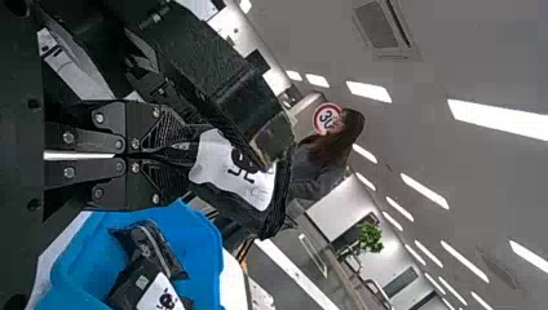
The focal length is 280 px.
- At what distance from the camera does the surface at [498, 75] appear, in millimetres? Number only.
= 2272
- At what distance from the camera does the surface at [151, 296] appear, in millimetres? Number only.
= 358
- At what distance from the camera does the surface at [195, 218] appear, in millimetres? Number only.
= 584
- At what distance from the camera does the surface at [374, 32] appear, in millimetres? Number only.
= 3219
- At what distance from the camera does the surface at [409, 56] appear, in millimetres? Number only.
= 3020
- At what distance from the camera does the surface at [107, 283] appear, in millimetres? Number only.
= 374
